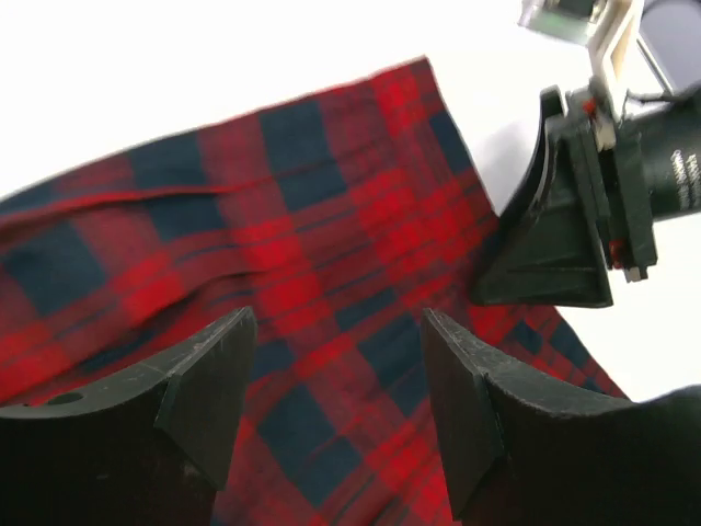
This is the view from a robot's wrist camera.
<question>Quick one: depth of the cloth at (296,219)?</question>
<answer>27.4 centimetres.</answer>
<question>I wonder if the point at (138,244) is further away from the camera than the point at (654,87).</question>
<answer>No.</answer>
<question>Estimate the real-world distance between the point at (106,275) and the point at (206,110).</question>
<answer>12.3 centimetres.</answer>
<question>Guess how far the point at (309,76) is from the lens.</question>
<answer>30.3 centimetres.</answer>
